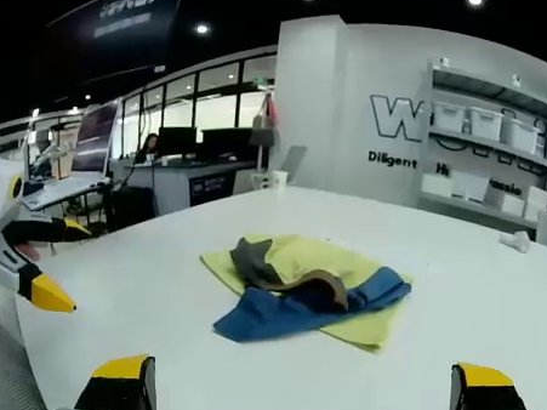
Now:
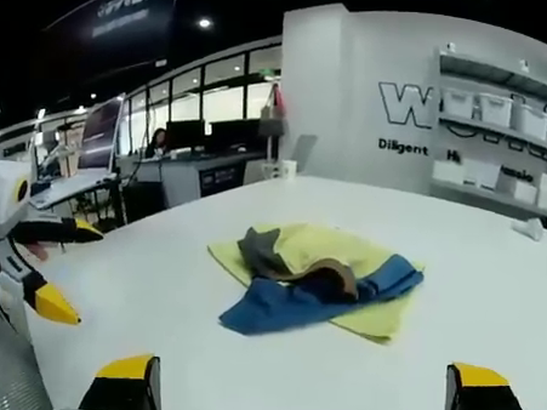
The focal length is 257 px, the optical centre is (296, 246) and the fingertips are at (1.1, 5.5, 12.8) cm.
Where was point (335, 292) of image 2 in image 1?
[326, 302]
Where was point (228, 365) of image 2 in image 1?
[222, 371]
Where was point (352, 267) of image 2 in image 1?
[342, 278]
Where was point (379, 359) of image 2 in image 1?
[369, 367]
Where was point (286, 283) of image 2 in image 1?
[278, 292]
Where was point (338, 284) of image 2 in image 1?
[329, 294]
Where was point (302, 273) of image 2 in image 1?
[294, 283]
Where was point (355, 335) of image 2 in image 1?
[345, 343]
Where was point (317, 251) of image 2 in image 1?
[308, 262]
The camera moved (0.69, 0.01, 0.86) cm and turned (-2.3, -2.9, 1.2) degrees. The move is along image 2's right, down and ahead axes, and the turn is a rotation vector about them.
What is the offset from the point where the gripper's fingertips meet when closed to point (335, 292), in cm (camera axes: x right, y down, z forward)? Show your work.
In image 1: (326, 302)
Lens distortion: small
With the camera's turn undone = (326, 302) rotated by (2.3, 2.9, -1.2) degrees = (340, 291)
Parallax in x = 340 − 335 = 5 px, too small to triangulate
Depth by eye ≈ 31.1 cm
Right of the camera ≈ 4.9 cm
Down from the camera ≈ 5.7 cm
Offset = (right, down, depth) − fingertips = (4.9, 5.7, 31.1) − (1.1, 5.5, 12.8) = (3.8, 0.2, 18.3) cm
Is that point where the fingertips would close? no
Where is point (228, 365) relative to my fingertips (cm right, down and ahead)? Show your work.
In image 1: (222, 371)
Lens distortion: too large to triangulate
Depth by eye ≈ 22.5 cm
Right of the camera ≈ -6.6 cm
Down from the camera ≈ 11.6 cm
Offset = (right, down, depth) − fingertips = (-6.6, 11.6, 22.5) − (1.1, 5.5, 12.8) = (-7.7, 6.1, 9.7) cm
Is that point where the fingertips would close? no
